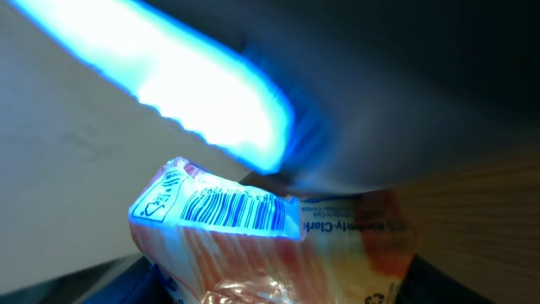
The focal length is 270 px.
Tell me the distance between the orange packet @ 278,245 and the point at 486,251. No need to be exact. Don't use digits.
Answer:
five inches
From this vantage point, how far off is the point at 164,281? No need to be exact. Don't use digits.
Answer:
three inches
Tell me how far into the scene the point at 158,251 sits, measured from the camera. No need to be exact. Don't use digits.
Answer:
three inches
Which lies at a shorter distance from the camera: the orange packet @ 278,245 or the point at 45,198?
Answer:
the orange packet @ 278,245
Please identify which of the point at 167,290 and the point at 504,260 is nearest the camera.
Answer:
the point at 167,290
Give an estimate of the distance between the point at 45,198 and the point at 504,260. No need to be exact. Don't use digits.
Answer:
twelve inches
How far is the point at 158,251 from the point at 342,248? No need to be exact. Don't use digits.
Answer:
two inches
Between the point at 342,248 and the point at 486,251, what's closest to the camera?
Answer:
the point at 342,248
